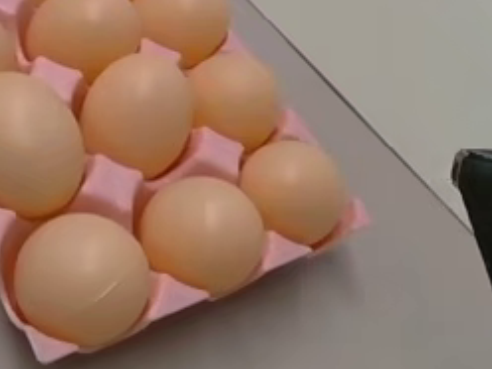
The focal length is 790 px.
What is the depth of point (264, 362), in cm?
25.9
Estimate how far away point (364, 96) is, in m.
0.38
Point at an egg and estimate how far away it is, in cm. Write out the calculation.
Pixel: (30, 159)
Edges: (5, 73), (41, 217)
Size in pixels = sqrt((41 - 5)**2 + (217 - 73)**2) = 148 px
Actual size ~ 4.8 cm
Depth = focal length * actual size / size in pixels = 790 * 4.8 / 148 = 25.6 cm
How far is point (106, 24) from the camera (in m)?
0.28
